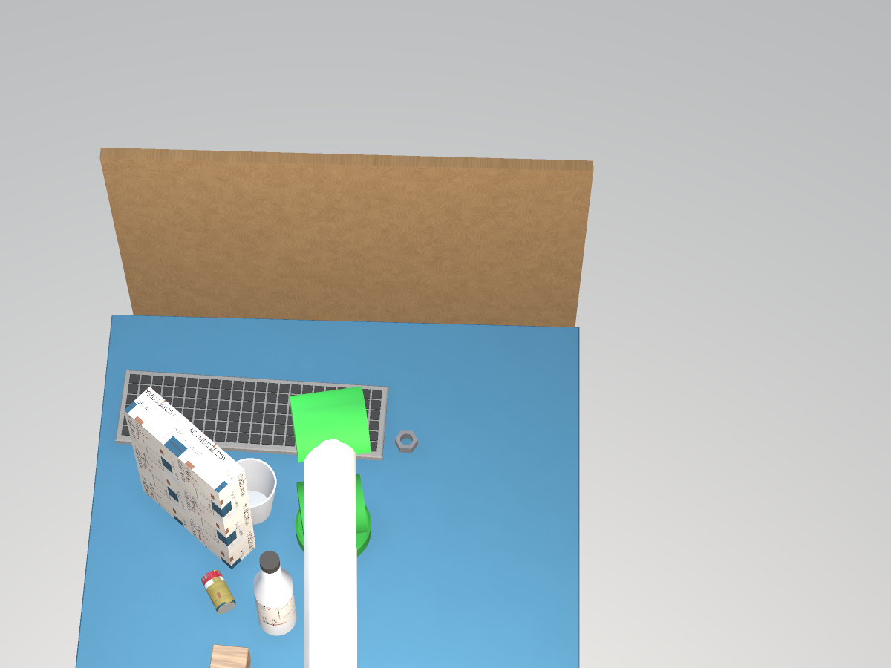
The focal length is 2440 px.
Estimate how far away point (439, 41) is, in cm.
522.5
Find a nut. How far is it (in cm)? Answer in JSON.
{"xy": [406, 436], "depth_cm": 396.7}
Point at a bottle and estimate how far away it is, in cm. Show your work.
Position in the image: (274, 596)
Edge pixels: (255, 595), (292, 590)
Size in the image = √((292 - 255)² + (595 - 590)²) = 37 px
True size ≈ 5.7 cm
Depth = focal length × true size / size in the image = 2440 × 5.7 / 37 = 375.9 cm
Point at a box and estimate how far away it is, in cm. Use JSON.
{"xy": [191, 477], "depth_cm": 365.7}
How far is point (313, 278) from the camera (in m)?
4.296
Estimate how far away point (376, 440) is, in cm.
395.4
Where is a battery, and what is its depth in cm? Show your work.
Position in the image: (218, 591)
Edge pixels: (209, 572), (228, 611)
Size in the image = √((228 - 209)² + (611 - 572)²) = 43 px
True size ≈ 6.9 cm
Depth = focal length × true size / size in the image = 2440 × 6.9 / 43 = 391.5 cm
